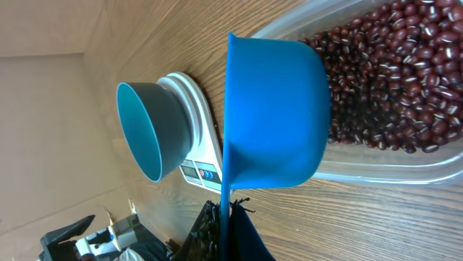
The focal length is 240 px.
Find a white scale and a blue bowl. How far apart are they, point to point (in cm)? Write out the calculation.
White scale: pixel (201, 165), depth ≈ 42.0 cm
Blue bowl: pixel (153, 119), depth ≈ 31.2 cm
Gap across the image ≈ 9.2 cm
Depth gap = 42.0 - 31.2 = 10.8 cm
Total distance = sqrt(gap across the image^2 + depth gap^2) = sqrt(9.2^2 + 10.8^2) = 14.2 cm
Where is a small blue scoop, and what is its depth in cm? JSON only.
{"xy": [277, 90], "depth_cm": 10.0}
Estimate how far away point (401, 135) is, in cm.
14.5
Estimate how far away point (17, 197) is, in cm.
85.1
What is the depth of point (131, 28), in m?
0.53
